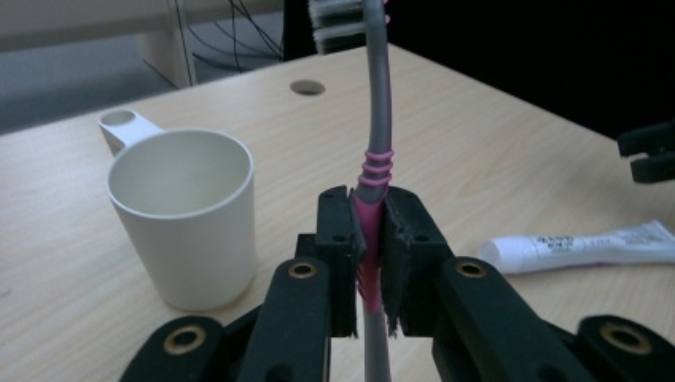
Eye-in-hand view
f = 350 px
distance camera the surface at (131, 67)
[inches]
71.3
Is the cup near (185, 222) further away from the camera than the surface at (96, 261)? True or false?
false
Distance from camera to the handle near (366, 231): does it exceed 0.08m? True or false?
true
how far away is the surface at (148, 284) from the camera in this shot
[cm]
24.1
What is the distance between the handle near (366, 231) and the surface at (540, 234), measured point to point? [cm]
28.4
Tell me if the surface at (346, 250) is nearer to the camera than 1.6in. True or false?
false
